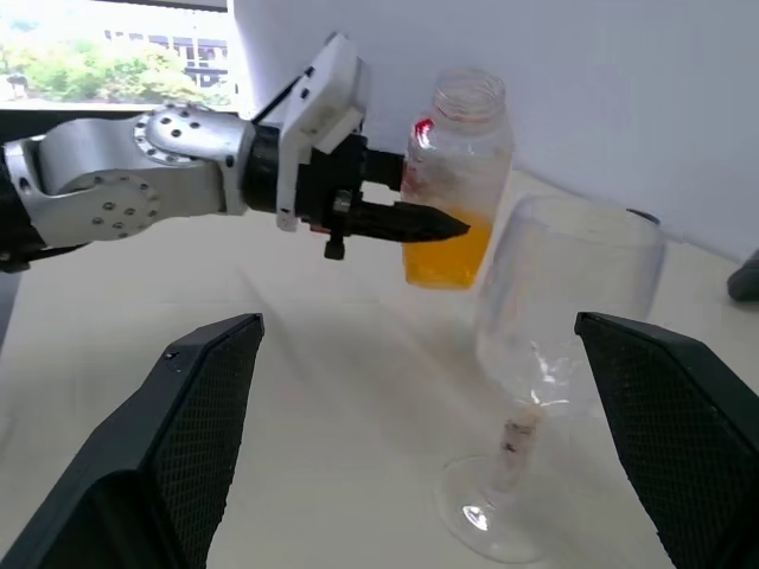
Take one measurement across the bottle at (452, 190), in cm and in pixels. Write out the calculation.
Real size ≈ 14.2 cm
Edges: (433, 287), (476, 69)
Size in pixels = √((476 - 433)² + (287 - 69)²) = 222 px
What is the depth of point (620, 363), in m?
0.09
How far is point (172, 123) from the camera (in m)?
0.27
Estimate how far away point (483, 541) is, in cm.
23.7
